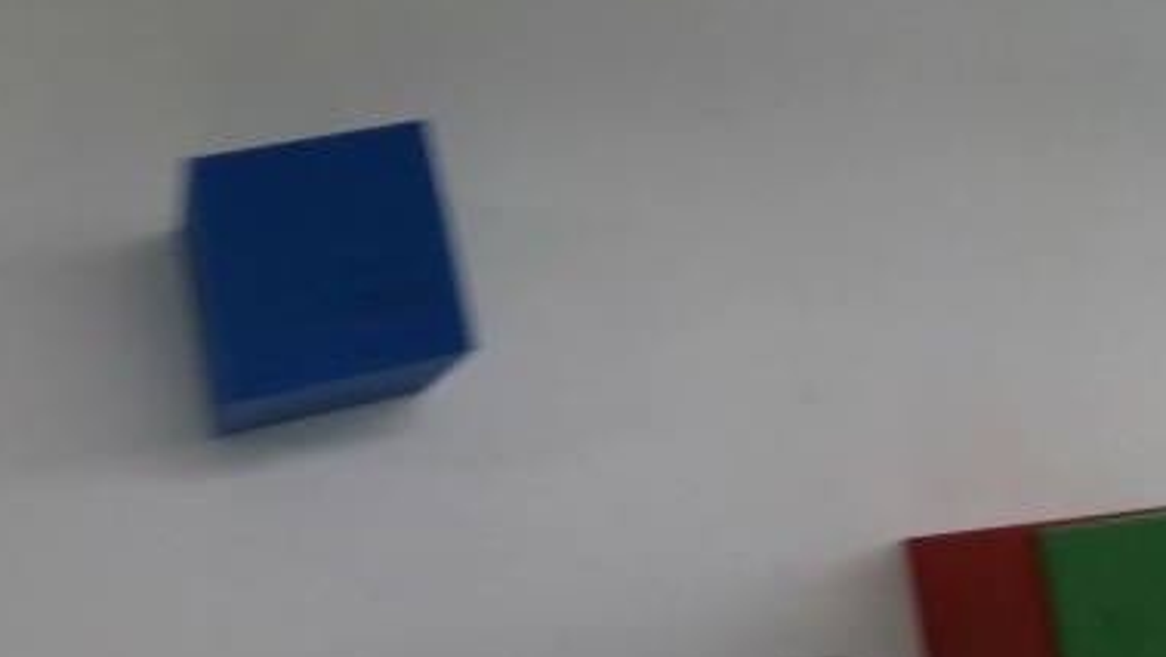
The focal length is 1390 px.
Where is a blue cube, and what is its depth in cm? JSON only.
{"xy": [325, 272], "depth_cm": 25.1}
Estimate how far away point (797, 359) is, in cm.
30.9
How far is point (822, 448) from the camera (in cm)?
30.6
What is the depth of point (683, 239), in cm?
31.1
